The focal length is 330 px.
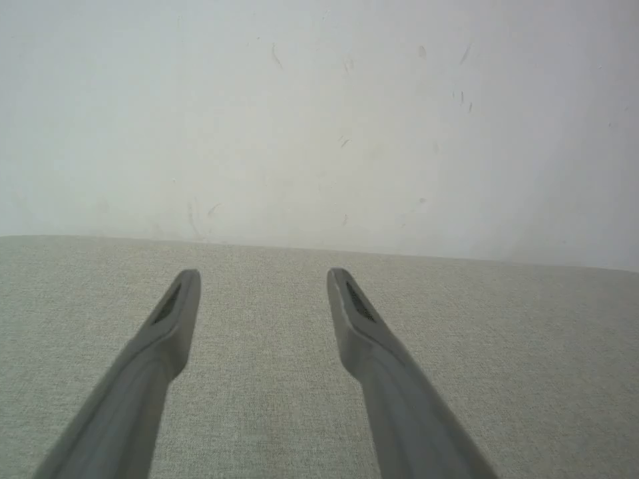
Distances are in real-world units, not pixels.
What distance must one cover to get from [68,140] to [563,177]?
0.82 metres

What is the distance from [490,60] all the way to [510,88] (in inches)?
2.26

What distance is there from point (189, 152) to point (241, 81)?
0.13 metres

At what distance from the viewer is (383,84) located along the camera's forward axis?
0.48 meters

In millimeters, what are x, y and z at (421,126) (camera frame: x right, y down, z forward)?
(155, -174, 524)

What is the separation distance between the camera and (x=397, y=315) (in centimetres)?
31.1

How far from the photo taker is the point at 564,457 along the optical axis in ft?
0.71

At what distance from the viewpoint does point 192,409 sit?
0.20 m

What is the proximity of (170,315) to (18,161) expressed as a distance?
22.89 inches

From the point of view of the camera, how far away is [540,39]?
48.8 cm

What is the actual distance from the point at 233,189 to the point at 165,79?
187mm

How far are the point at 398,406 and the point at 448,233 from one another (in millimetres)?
614

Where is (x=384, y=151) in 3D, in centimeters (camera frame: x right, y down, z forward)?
(10.1, -14.0, 53.4)

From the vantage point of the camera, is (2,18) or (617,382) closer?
(617,382)

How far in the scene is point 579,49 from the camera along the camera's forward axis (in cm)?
50.4

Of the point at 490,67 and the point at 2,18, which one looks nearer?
the point at 2,18

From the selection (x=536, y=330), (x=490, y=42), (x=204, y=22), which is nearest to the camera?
(x=536, y=330)

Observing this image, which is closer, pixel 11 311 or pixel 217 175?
pixel 11 311

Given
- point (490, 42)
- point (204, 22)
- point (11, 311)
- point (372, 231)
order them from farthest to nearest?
1. point (372, 231)
2. point (490, 42)
3. point (204, 22)
4. point (11, 311)

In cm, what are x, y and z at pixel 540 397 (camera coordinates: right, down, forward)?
(15.7, 11.3, 25.3)

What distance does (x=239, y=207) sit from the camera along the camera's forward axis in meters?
0.54

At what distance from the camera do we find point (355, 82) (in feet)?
1.55

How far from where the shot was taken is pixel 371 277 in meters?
0.36
